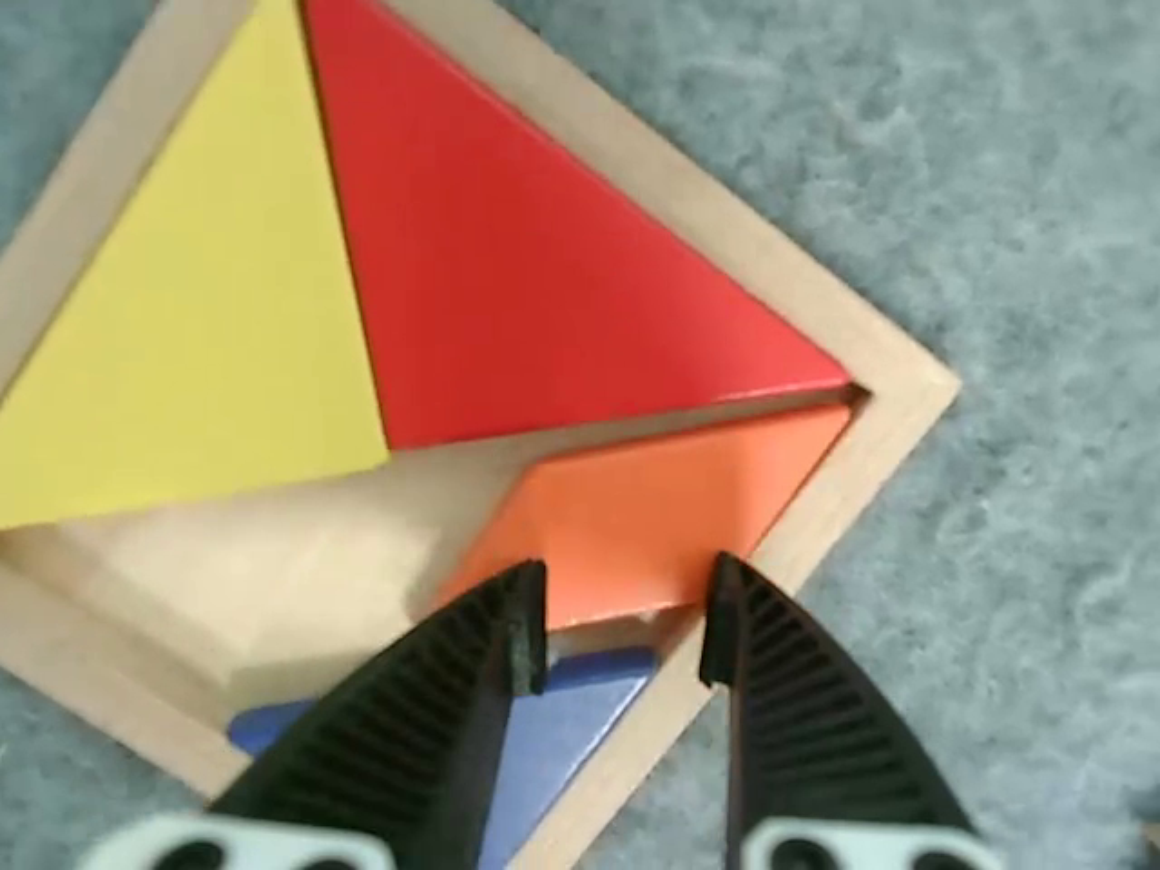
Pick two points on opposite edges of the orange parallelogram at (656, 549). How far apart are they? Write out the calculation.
Physical size: about 2.7 cm
Endpoints: (635, 441), (668, 608)
Size in pixels = sqrt((668 - 635)^2 + (608 - 441)^2) = 170 px
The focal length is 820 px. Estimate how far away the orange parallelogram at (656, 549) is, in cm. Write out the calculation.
Depth = focal length * physical size / size in pixels = 820 * 2.7 / 170 = 13.0 cm
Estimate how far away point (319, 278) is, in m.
0.114
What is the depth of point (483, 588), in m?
0.110
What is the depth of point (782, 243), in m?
0.117
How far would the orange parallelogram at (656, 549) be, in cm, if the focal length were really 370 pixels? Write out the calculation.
Depth = focal length * physical size / size in pixels = 370 * 2.7 / 170 = 5.9 cm
